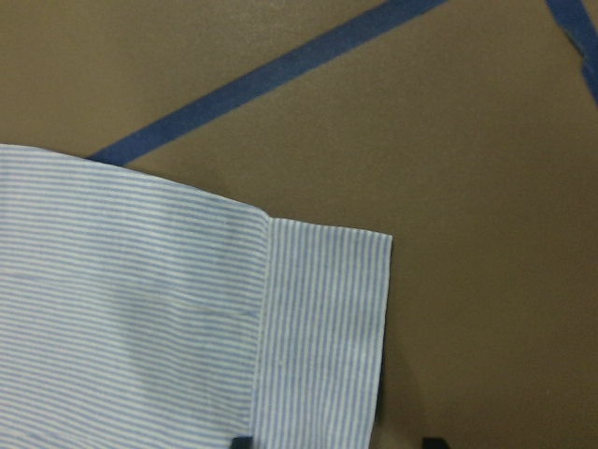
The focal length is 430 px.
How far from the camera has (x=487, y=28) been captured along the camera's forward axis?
15.1 cm

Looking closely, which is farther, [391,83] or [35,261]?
[35,261]

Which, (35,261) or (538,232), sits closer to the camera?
(538,232)

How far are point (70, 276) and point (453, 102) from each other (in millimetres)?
164

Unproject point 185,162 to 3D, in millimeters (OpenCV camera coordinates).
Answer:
(-45, -24, 171)

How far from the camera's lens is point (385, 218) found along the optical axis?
158mm

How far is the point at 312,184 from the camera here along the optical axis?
0.16 metres

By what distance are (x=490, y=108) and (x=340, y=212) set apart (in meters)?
0.06

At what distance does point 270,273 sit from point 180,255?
0.04 m

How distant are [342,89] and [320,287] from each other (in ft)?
0.24

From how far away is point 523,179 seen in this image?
14.9 cm

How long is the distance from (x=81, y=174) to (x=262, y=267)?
0.08m

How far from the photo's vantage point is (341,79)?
0.16 m

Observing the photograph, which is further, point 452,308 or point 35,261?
point 35,261

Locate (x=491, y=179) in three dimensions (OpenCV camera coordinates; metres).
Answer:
(0.067, -0.015, 0.151)

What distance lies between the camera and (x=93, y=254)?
0.572 feet

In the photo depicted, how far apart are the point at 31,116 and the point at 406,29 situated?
0.514 ft

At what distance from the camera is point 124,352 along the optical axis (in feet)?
0.56

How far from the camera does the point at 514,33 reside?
14.9 centimetres

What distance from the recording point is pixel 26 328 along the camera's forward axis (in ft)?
0.60

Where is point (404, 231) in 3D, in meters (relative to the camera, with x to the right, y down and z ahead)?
(0.038, 0.003, 0.157)
